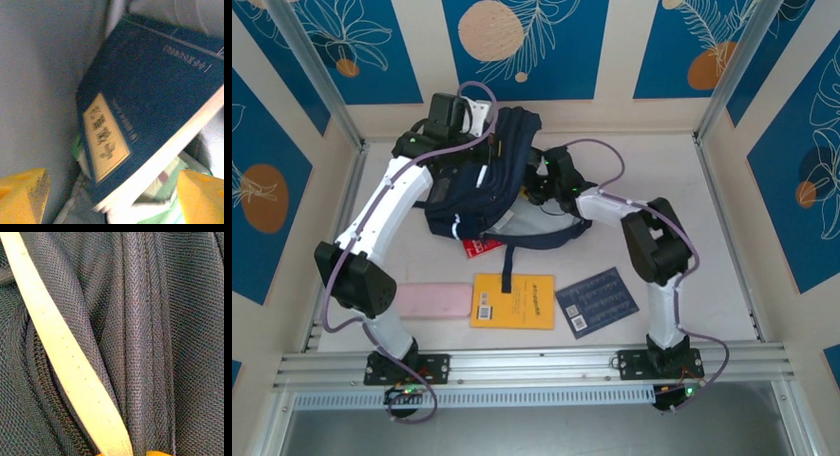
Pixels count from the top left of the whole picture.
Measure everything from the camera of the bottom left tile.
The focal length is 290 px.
> how far apart the surface at column 131, row 262 and the pale strap near column 62, row 347
Answer in meters. Round it. Return JSON.
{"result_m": 0.03}
> Estimate the distance that separates the surface at column 120, row 277 and the surface at column 53, row 436. Answer in meters. Round it. Return JSON.
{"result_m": 0.06}
> What depth does the camera see the surface at column 120, row 277 at in meters? Round it. Return JSON.
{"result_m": 0.09}
> I'd like the distance from the camera to the pale strap near column 62, row 347. Answer in meters. Round it. Return JSON.
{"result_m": 0.08}
> What's the camera's distance to the surface at column 113, row 383 in meters? Round it. Return JSON.
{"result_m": 0.08}
> What's the distance to the surface at column 104, row 405 from the camera position in meters? Round it. Return JSON.
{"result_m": 0.08}
> How far do you reckon the surface at column 64, row 330 is from the surface at column 113, row 383 in meters? Round it. Return JSON.
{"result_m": 0.02}
